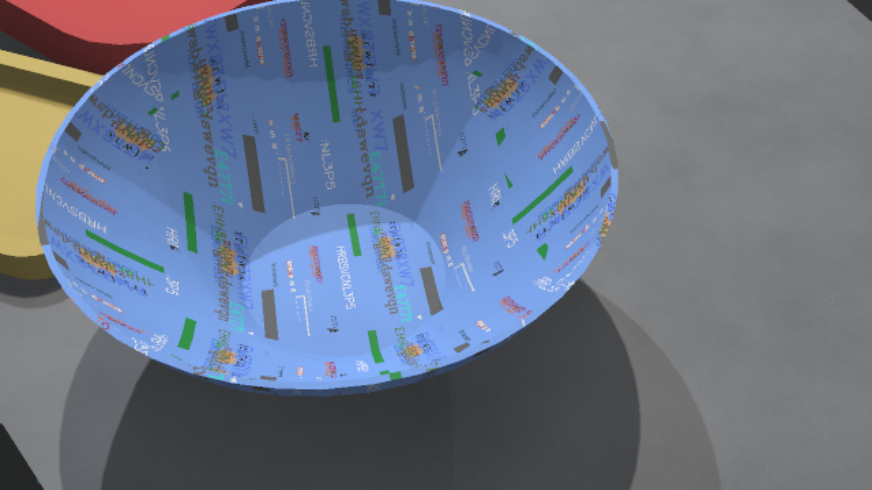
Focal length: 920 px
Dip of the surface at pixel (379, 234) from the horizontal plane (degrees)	0°
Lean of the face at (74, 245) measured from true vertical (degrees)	33°
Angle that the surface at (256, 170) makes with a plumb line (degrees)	47°
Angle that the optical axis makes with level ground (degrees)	47°
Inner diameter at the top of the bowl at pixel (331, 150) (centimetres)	15.9 cm
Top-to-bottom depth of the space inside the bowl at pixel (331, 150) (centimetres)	5.4 cm
